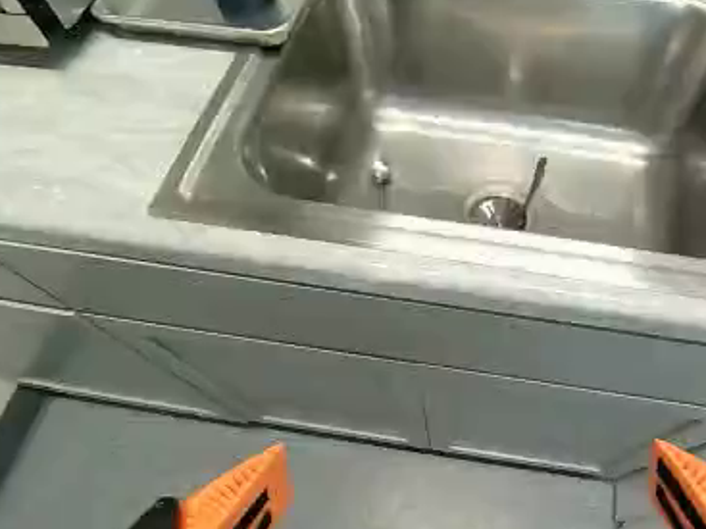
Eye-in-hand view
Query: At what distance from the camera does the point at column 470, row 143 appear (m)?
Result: 0.712 m.
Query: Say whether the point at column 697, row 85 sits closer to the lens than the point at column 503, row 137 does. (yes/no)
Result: Yes.
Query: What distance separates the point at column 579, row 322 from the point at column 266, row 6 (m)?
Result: 0.467 m.
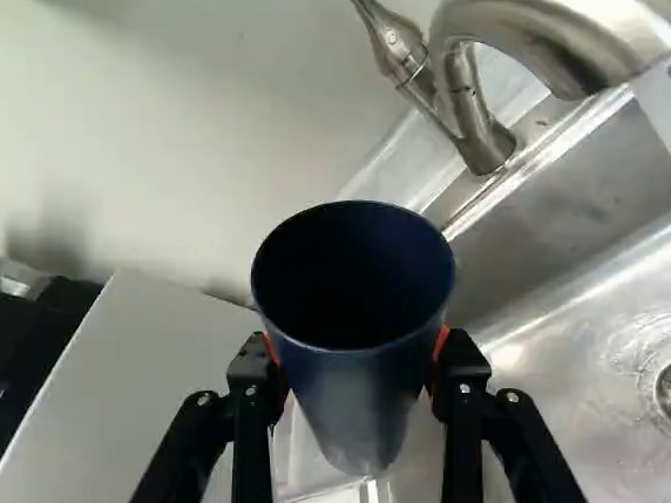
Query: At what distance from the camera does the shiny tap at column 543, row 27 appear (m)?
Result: 0.099 m.
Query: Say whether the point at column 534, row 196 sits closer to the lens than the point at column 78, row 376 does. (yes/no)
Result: Yes.
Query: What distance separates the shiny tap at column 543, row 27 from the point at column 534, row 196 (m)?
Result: 0.241 m.
